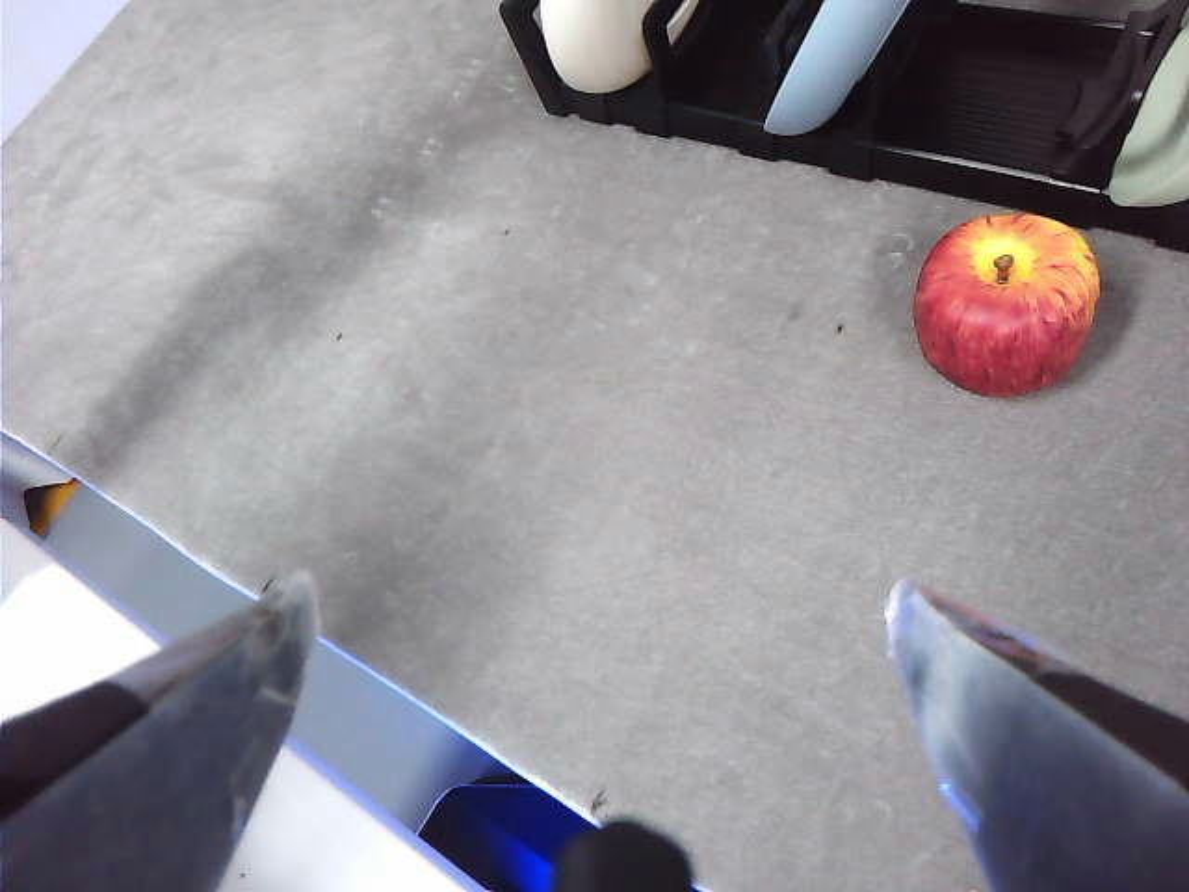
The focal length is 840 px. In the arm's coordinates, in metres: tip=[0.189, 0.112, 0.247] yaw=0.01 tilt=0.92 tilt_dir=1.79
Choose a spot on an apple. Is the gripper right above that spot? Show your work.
Apple: at (1009, 287)
Spot straight below the gripper: (763, 801)
Offset right in the image ≈ 0.119 m
Offset up in the image ≈ 0.175 m
Image right, in the arm's axes = (cos(yaw), sin(yaw)) = (cos(0.01), sin(0.01)) = (1.000, 0.010)
Image up, in the arm's axes = (-sin(yaw), cos(yaw)) = (-0.010, 1.000)
Move = offset right × image right + offset up × image up = 0.119 × (1.000, 0.010) + 0.175 × (-0.010, 1.000) = (0.117, 0.176) m
New position = tip + move = (0.189, 0.112) + (0.117, 0.176) = (0.306, 0.288) m
Distance to move = √(0.117² + 0.176²) = 0.211 m
Lined up (within 0.02 m)? 0.211 ≥ 0.02, so no
